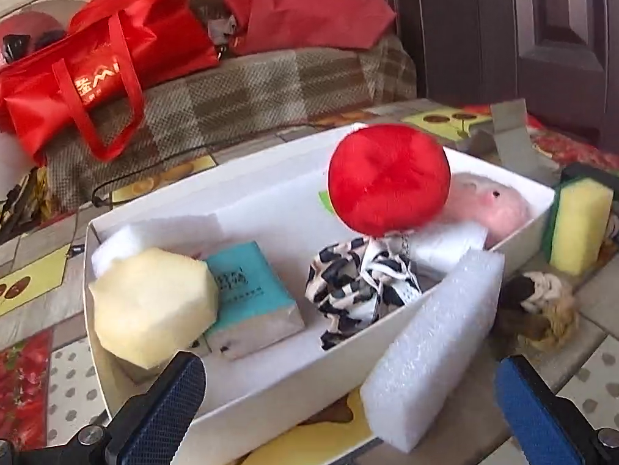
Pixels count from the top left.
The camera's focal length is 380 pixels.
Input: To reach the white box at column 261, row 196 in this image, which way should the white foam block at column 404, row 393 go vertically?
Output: Up
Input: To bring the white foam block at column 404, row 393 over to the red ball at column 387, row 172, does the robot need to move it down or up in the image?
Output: Up
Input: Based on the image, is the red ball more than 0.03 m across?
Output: Yes
